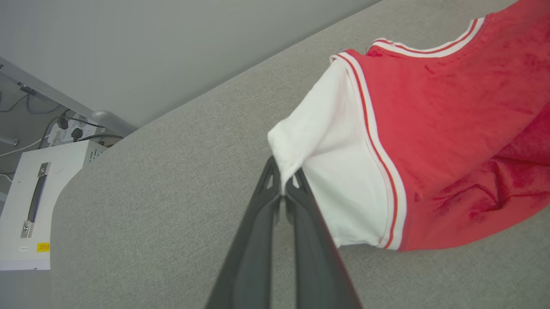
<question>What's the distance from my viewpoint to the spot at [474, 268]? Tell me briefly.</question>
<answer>The depth is 175 mm.</answer>
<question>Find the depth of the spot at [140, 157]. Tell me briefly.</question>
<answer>272 mm.</answer>
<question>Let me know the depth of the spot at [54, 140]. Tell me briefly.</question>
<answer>694 mm from the camera.</answer>
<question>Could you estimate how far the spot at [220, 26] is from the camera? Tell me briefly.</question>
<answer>It's about 418 mm away.</answer>
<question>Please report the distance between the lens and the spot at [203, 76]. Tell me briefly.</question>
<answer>It's roughly 502 mm from the lens.</answer>
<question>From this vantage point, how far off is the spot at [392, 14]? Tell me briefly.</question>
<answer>I'd estimate 294 mm.</answer>
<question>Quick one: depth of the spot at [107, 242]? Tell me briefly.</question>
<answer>The depth is 236 mm.</answer>
